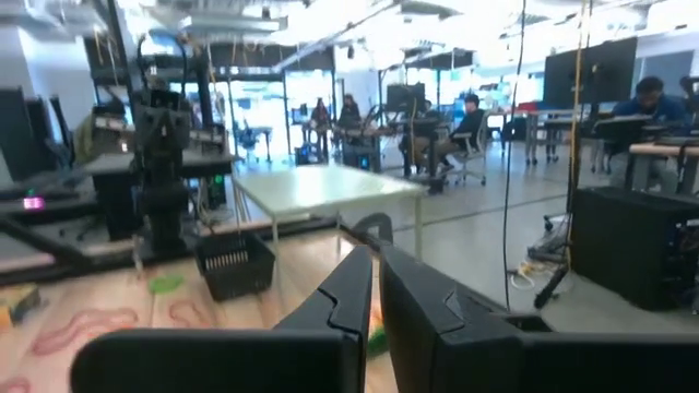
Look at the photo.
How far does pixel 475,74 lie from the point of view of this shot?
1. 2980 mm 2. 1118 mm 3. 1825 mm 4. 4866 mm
4.
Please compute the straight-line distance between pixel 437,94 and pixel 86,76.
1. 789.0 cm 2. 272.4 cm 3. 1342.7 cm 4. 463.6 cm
4.
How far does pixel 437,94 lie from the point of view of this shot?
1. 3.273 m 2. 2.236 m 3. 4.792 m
3.
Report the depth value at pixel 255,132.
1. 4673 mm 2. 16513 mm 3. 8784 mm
1.
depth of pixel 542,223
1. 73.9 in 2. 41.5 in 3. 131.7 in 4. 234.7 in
3.
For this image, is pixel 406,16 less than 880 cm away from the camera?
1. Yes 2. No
1.
